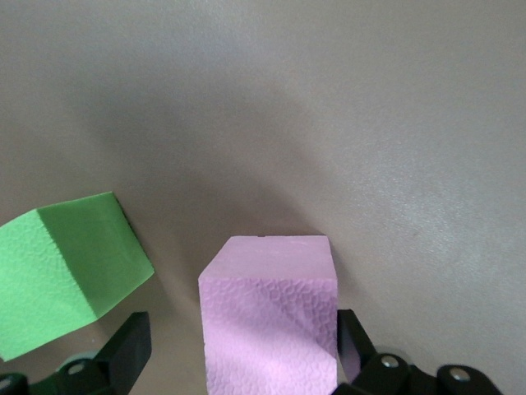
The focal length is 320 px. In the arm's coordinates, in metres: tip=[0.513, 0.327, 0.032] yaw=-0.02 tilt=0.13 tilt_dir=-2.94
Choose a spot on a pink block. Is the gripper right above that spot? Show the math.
Pink block: at (270, 313)
Going straight down, the gripper lands at: (243, 314)
Gap right in the image ≈ 0.017 m
Gap up in the image ≈ 0.016 m
Image right, in the arm's axes = (cos(yaw), sin(yaw)) = (cos(-0.02), sin(-0.02)) = (1.000, -0.020)
Image up, in the arm's axes = (-sin(yaw), cos(yaw)) = (0.020, 1.000)
Move = gap right × image right + gap up × image up = 0.017 × (1.000, -0.020) + 0.016 × (0.020, 1.000) = (0.017, 0.016) m
Goal = tip + move = (0.513, 0.327) + (0.017, 0.016) = (0.530, 0.343) m
Length of the move = √(0.017² + 0.016²) = 0.023 m
Lined up (within 0.02 m)? 0.023 ≥ 0.02, so no
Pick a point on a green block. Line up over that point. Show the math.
Green block: at (71, 271)
Going straight down, the gripper lands at: (243, 314)
Gap right in the image ≈ -0.080 m
Gap up in the image ≈ 0.027 m
Image right, in the arm's axes = (cos(yaw), sin(yaw)) = (cos(-0.02), sin(-0.02)) = (1.000, -0.020)
Image up, in the arm's axes = (-sin(yaw), cos(yaw)) = (0.020, 1.000)
Move = gap right × image right + gap up × image up = -0.080 × (1.000, -0.020) + 0.027 × (0.020, 1.000) = (-0.079, 0.029) m
Goal = tip + move = (0.513, 0.327) + (-0.079, 0.029) = (0.434, 0.356) m
Length of the move = √((-0.079)² + 0.029²) = 0.084 m
Lined up before the move (within 0.02 m)? 0.084 ≥ 0.02, so no
